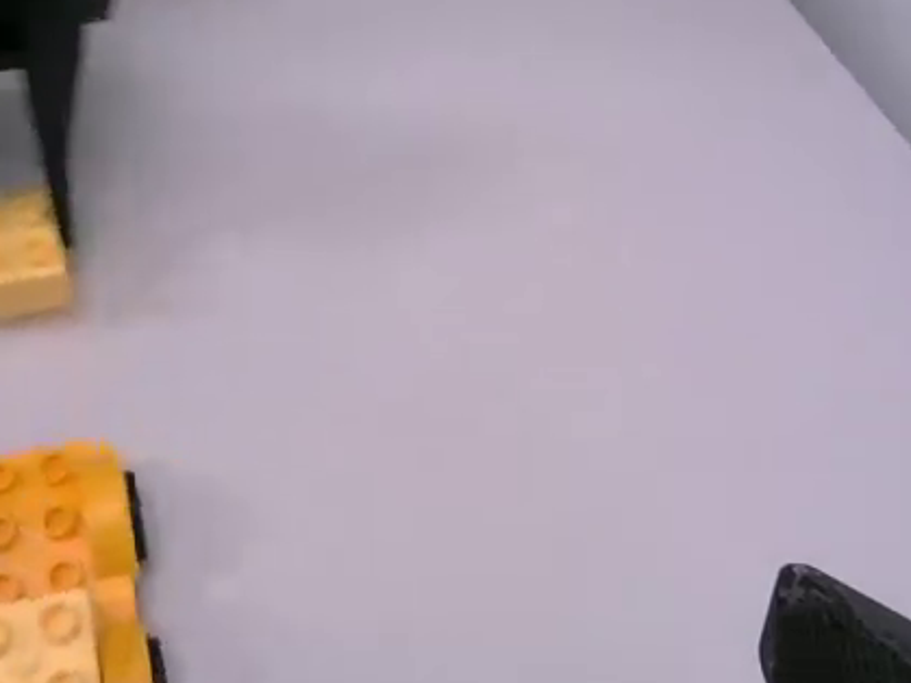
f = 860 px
### In a 1x2 grid whose cells are indexed by decreasing x, which cell contains the car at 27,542, column 1 or column 0?
Column 1.

### From the camera's view, is it false that the car is to the left of the gripper?
No.

### From the wrist camera's view, if the gripper slides left, is it moving toward or away from the block at 7,244?
Toward.

